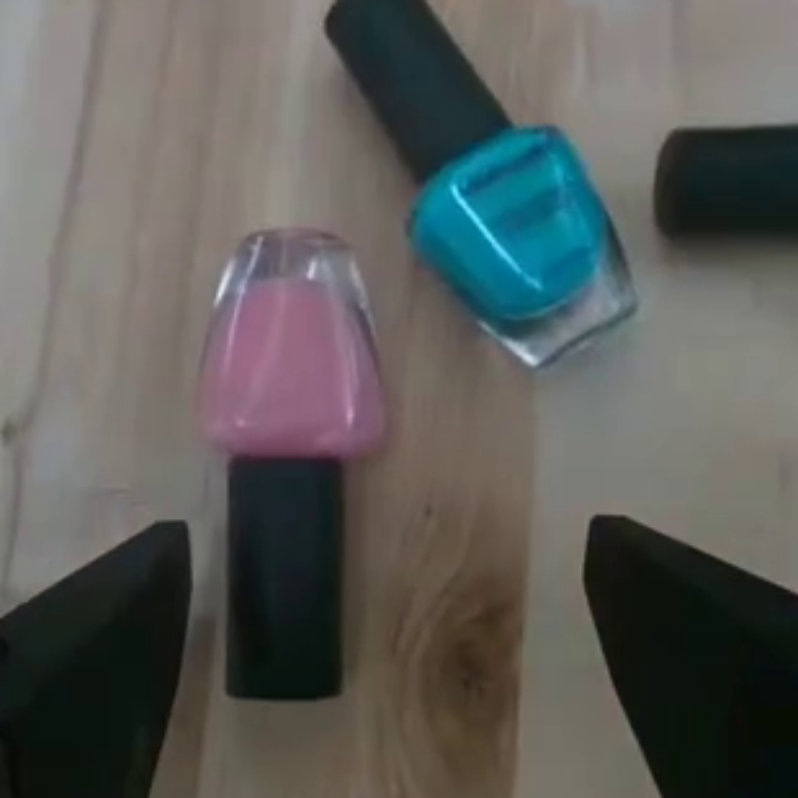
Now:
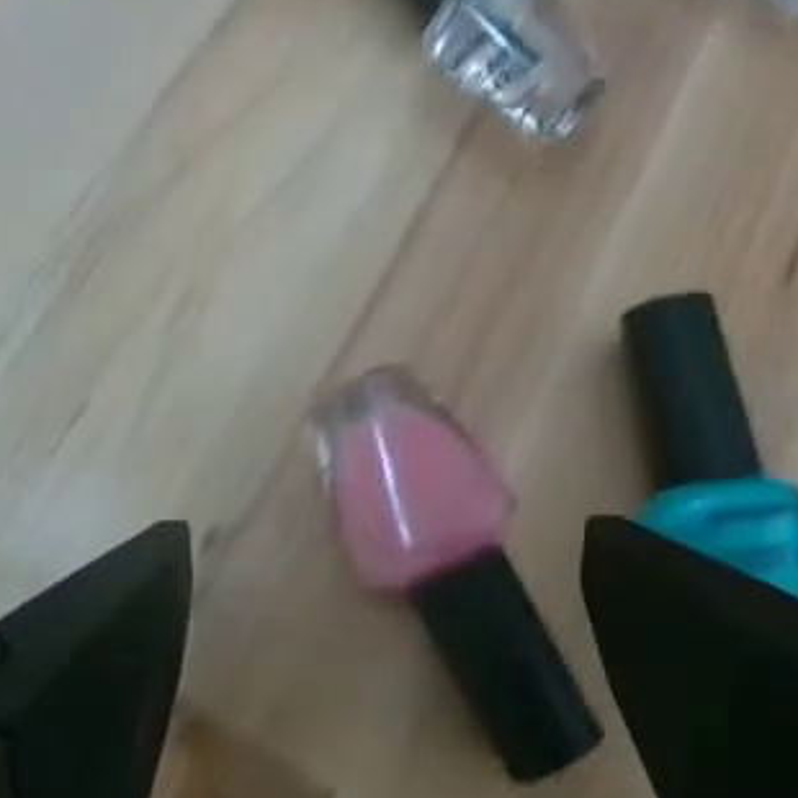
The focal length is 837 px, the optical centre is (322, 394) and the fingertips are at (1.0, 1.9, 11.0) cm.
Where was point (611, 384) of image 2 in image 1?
[353, 109]
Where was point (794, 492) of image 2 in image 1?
[548, 130]
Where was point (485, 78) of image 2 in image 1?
out of view
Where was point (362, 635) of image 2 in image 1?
[187, 464]
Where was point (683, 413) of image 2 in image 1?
[410, 98]
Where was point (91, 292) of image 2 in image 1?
out of view
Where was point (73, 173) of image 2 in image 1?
out of view
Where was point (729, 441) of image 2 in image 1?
[468, 104]
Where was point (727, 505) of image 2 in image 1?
[483, 168]
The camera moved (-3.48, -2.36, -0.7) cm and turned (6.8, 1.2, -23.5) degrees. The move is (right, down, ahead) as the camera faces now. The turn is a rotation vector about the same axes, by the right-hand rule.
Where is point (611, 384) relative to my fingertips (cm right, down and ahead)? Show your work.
In image 1: (353, 109)
Lens distortion: small
With the camera's turn undone = (353, 109) rotated by (-6.8, -1.2, 23.5) degrees = (423, 245)
Parallax in x = 423 - 611 = -188 px
Pixels from centre = 423 - 322 = 101 px
Depth = (focal length * move right - pixels from centre * move ahead) / parallax = (837 * (-3.48) - 101 * (-0.7)) / (-188) = (-2912.76 - (-70.7)) / (-188) = -2842.06 / (-188) = 15.1 cm
Right of the camera = (x - centre x) * depth / focal length = (611 - 322) * 15.1 / 837 = 5.2 cm
Down from the camera = (y - centre y) * depth / focal length = (384 - 394) * 15.1 / 837 = -0.2 cm
From the fingertips = (right, down, depth) - fingertips = (5.2, -0.2, 15.1) - (1.0, 1.9, 11.0) = (4.2, -2.1, 4.1) cm
Between the fingers? no
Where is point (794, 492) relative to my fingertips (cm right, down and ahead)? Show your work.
In image 1: (548, 130)
Lens distortion: small
With the camera's turn undone = (548, 130) rotated by (-6.8, -1.2, 23.5) degrees = (589, 338)
Parallax in x = 589 - 794 = -205 px
Pixels from centre = 589 - 322 = 267 px
Depth = (focal length * move right - pixels from centre * move ahead) / parallax = (837 * (-3.48) - 267 * (-0.7)) / (-205) = (-2912.76 - (-186.9)) / (-205) = -2725.86 / (-205) = 13.3 cm
Right of the camera = (x - centre x) * depth / focal length = (794 - 322) * 13.3 / 837 = 7.5 cm
Down from the camera = (y - centre y) * depth / focal length = (492 - 394) * 13.3 / 837 = 1.6 cm
From the fingertips = (right, down, depth) - fingertips = (7.5, 1.6, 13.3) - (1.0, 1.9, 11.0) = (6.5, -0.3, 2.3) cm
Between the fingers? no
